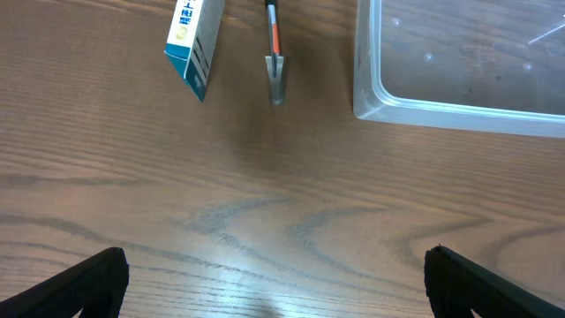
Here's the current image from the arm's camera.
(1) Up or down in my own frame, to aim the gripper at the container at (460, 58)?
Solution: Up.
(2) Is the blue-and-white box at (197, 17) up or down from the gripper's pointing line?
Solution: Up.
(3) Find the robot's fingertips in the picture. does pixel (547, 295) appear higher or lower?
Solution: Lower.
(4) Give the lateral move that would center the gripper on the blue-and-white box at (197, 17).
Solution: Left by 7.3 centimeters.
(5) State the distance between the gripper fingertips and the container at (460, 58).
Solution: 34.6 centimeters.
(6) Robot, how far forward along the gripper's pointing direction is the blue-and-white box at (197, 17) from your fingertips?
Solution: 19.6 centimeters.
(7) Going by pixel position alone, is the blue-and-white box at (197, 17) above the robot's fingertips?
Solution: Yes.
